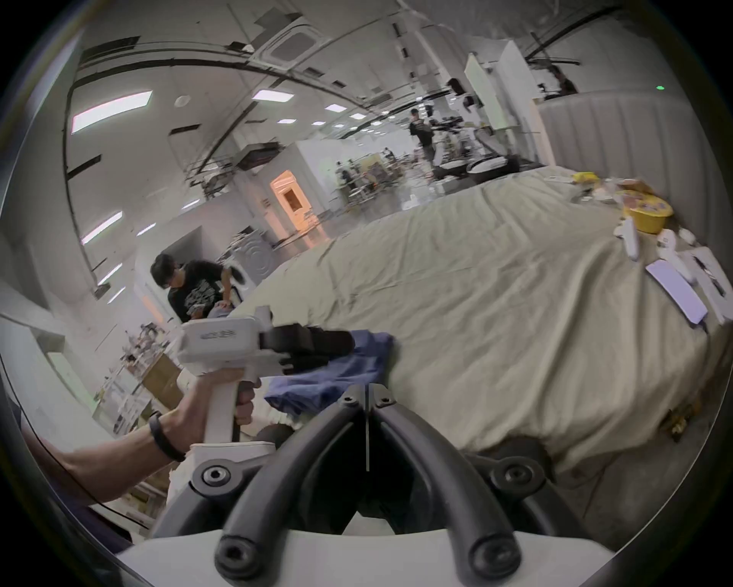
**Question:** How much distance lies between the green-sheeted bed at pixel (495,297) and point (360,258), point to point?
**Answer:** ~540 millimeters

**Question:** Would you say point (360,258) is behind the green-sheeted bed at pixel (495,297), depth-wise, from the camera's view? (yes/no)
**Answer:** yes

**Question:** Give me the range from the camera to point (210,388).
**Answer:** ~184 millimeters

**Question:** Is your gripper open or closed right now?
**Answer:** My gripper looks closed, with its two black fingers meeting at the tips.

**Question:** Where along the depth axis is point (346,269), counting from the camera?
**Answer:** ~778 millimeters

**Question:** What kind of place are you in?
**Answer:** I'm in a large indoor space with ceiling lights that looks like a lab or workshop.

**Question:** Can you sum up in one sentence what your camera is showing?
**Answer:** A fisheye view shows a bed with a pale sheet and a crumpled blue cloth on it, a hand holding a white gripper device on the left, and a large bright room with people in the background.

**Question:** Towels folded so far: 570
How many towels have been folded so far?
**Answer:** 570 towels

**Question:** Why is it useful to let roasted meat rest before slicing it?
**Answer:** Resting helps the meat hold on to its juices when it is cut.

